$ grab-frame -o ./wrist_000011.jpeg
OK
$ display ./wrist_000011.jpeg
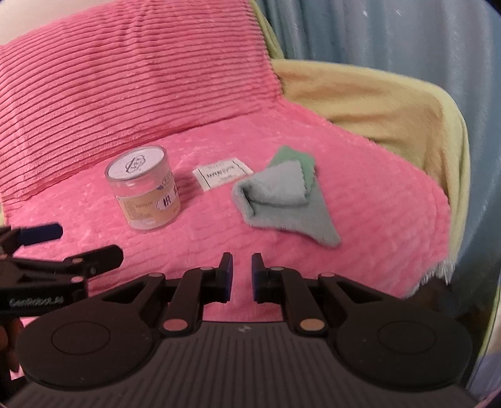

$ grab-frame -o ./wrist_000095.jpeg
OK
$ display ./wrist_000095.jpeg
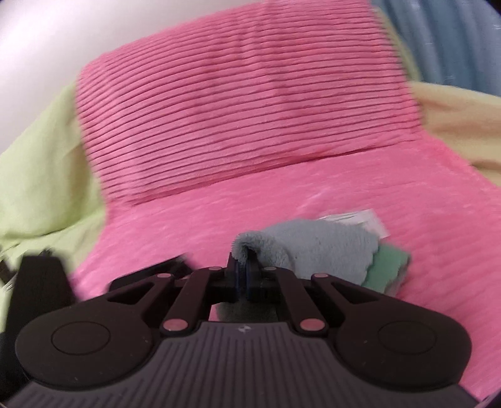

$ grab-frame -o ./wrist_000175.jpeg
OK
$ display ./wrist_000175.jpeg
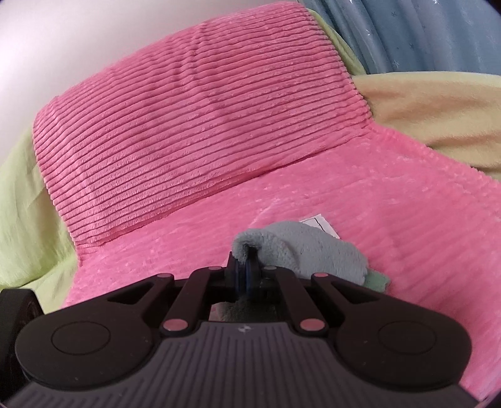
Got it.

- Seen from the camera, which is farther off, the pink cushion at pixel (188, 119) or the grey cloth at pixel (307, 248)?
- the pink cushion
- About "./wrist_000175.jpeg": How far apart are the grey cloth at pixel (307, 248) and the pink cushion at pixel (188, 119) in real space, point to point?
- 40.3cm
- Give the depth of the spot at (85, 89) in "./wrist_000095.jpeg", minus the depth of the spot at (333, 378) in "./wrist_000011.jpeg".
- 37.2cm
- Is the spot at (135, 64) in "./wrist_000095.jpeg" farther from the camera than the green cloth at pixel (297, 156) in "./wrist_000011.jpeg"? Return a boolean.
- true
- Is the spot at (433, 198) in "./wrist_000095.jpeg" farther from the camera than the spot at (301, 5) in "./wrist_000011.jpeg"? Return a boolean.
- false
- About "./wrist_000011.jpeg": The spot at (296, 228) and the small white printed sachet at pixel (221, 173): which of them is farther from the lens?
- the small white printed sachet at pixel (221, 173)
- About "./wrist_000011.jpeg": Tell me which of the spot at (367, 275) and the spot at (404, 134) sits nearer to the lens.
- the spot at (367, 275)
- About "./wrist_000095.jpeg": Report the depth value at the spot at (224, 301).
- 9.2cm
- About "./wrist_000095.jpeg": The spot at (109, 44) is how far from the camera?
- 49.7cm
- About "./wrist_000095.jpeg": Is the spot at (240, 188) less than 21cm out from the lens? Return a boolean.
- false
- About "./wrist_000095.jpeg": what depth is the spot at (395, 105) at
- 40.5cm
